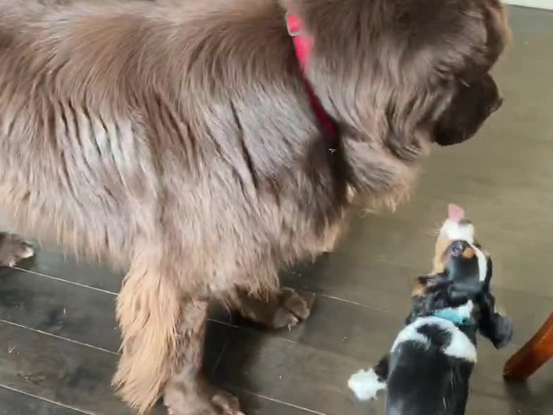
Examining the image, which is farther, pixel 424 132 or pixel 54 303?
pixel 54 303

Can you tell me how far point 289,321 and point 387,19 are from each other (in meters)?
0.81

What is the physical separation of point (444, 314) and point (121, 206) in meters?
0.60

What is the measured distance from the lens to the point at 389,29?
99cm

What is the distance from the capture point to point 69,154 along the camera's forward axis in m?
1.12

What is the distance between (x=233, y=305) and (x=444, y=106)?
709 mm

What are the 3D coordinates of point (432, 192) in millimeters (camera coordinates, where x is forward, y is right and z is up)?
(1918, 410, 39)

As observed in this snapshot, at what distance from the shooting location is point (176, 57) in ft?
3.48

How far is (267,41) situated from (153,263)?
420 millimetres

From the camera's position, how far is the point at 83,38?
1106 mm

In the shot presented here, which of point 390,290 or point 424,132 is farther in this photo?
point 390,290

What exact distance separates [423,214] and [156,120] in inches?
38.7

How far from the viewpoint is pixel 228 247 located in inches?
45.4

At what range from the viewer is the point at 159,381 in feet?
4.56

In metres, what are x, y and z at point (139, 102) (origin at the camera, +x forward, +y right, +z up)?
(1.07, -0.21, 0.16)

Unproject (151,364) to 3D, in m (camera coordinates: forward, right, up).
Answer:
(1.36, -0.24, -0.31)

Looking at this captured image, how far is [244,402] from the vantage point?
1489 millimetres

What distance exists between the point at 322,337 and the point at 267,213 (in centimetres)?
57

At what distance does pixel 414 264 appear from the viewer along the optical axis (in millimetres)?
1744

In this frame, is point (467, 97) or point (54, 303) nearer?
point (467, 97)

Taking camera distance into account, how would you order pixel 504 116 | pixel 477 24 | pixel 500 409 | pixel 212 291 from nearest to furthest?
pixel 477 24 → pixel 212 291 → pixel 500 409 → pixel 504 116

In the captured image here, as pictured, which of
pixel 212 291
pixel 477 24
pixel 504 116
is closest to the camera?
pixel 477 24

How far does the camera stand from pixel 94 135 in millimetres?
1094
